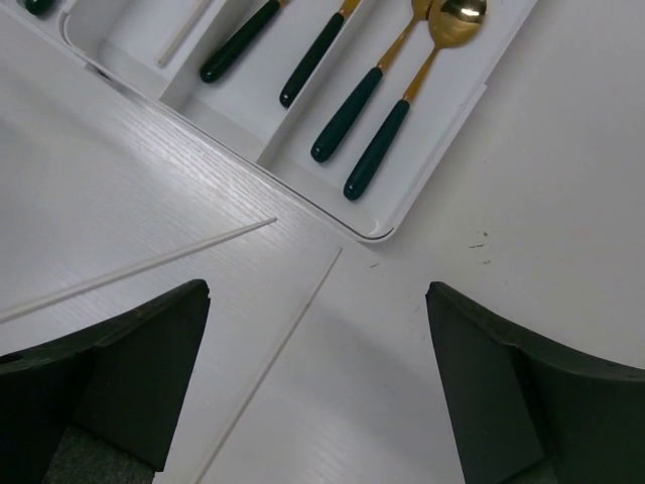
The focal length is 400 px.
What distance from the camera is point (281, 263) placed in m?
0.303

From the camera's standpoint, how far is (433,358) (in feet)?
0.988

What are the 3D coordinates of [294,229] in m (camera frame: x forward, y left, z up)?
(0.303, 0.028, 0.007)

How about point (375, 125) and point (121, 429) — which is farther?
point (375, 125)

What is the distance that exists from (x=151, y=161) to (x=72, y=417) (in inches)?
10.44

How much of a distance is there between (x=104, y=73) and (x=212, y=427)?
27.0 cm

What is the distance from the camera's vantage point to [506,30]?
30.7 centimetres

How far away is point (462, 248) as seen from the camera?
30.3 centimetres

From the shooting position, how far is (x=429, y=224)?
30.4cm

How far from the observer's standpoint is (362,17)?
30.0 cm

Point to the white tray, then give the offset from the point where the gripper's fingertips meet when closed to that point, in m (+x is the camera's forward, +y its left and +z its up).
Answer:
(457, 124), offset (0.126, -0.093, 0.099)

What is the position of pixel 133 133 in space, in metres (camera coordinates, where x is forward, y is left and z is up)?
(0.305, 0.154, 0.082)

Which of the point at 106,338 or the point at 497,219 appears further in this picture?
the point at 497,219

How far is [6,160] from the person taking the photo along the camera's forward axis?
0.998 ft

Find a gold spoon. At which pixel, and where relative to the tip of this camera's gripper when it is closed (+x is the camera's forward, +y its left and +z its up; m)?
[403,100], offset (0.146, -0.060, 0.123)

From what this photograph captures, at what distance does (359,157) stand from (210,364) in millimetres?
194

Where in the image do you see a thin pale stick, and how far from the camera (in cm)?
(181, 35), 30.0 cm

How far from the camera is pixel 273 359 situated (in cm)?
30.0

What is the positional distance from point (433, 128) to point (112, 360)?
0.274 m
